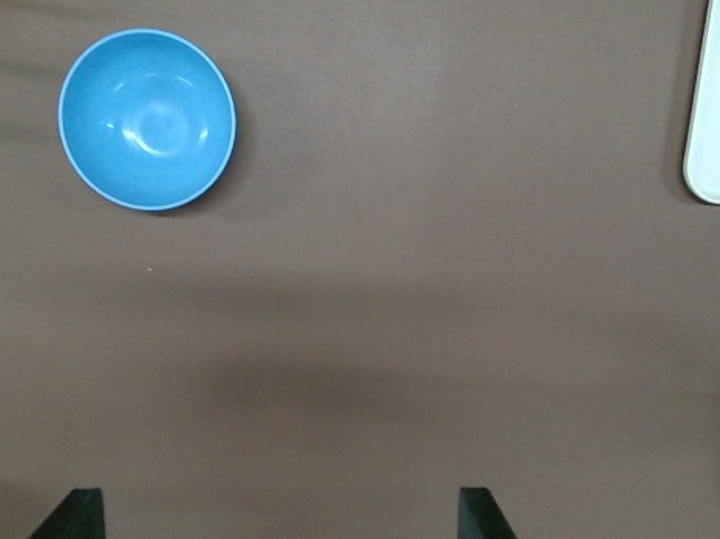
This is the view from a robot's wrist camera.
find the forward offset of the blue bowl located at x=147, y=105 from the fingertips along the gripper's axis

Approximately 13.4 inches.

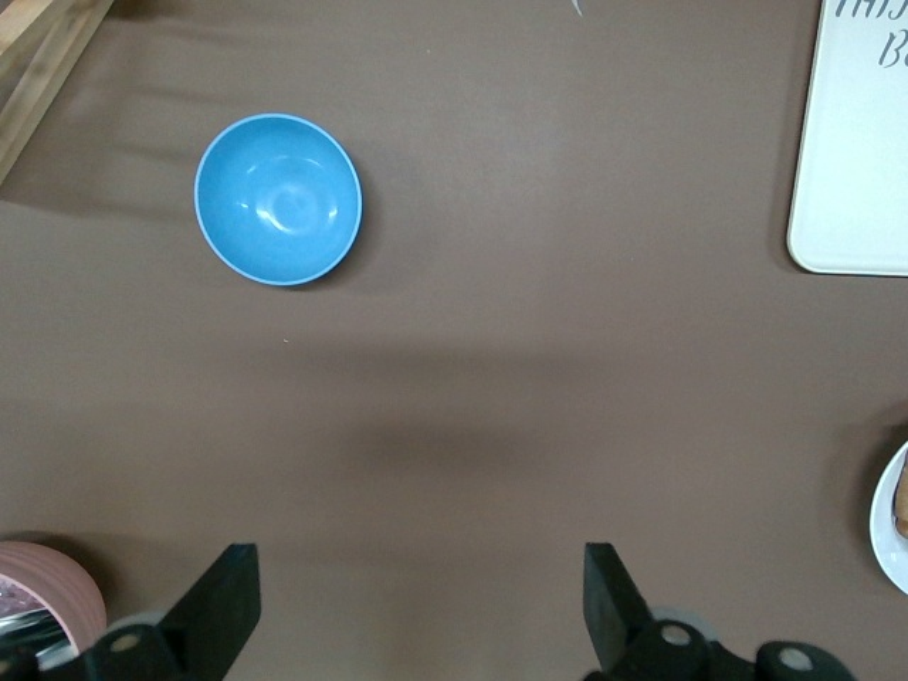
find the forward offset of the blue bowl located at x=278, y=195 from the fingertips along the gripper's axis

Approximately 13.0 inches.

